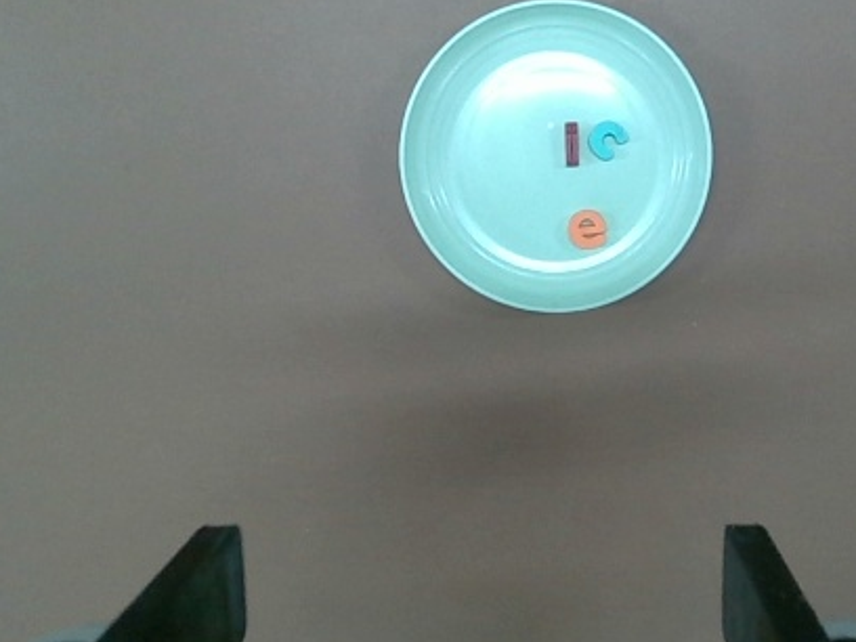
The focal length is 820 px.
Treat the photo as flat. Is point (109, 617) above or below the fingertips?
below

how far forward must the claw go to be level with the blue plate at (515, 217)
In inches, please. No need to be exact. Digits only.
15

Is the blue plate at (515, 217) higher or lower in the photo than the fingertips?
higher

